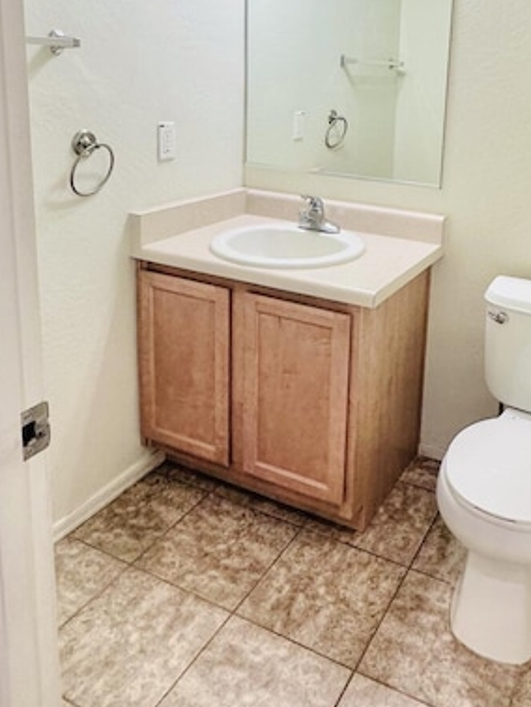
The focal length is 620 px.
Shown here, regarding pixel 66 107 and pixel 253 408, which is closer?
pixel 66 107

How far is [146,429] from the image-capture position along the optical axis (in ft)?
7.46

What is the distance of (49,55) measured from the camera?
156 centimetres

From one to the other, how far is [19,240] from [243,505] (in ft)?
5.35

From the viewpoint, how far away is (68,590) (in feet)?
6.43

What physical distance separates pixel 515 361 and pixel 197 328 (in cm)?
97

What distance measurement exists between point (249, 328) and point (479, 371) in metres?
0.81

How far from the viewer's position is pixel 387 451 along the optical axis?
6.86 feet

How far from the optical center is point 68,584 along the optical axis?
1977 millimetres

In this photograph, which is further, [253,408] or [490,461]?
[253,408]

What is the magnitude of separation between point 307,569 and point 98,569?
57 cm

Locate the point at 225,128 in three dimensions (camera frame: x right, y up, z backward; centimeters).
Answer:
(-15, 83, -218)

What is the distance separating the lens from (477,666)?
5.36 ft

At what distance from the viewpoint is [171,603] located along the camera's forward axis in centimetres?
188

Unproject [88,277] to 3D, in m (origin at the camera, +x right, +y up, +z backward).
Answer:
(-0.50, 0.25, -1.91)

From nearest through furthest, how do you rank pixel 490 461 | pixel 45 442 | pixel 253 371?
1. pixel 45 442
2. pixel 490 461
3. pixel 253 371

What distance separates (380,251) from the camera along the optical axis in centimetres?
195

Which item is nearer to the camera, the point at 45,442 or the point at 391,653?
the point at 45,442

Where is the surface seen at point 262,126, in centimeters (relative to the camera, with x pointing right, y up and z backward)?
(-1, 86, -222)

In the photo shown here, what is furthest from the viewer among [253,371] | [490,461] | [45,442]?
[253,371]

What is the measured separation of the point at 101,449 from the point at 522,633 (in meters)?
1.30

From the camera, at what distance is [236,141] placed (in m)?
2.26

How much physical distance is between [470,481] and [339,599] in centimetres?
52
